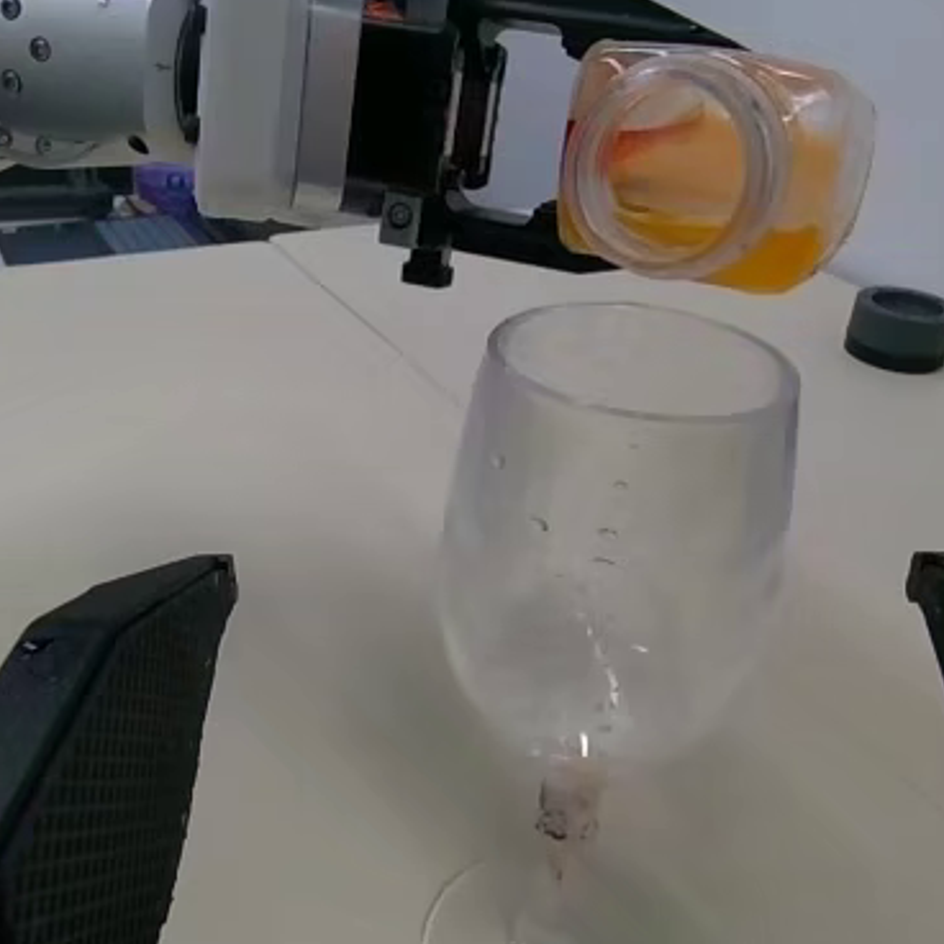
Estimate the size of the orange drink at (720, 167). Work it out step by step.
Actual span ≈ 6.5 cm
Edge pixels: (568, 141), (864, 192)
Span in the image = √((864 − 568)² + (192 − 141)²) = 300 px
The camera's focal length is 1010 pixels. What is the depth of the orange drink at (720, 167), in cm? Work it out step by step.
Distance = focal length × actual span ÷ span in the image = 1010 × 6.5 ÷ 300 = 21.9 cm
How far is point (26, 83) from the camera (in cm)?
25.3
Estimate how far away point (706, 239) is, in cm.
20.9
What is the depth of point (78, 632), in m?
0.07
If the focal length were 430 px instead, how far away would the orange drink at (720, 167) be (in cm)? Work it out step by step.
Distance = focal length × actual span ÷ span in the image = 430 × 6.5 ÷ 300 = 9.3 cm
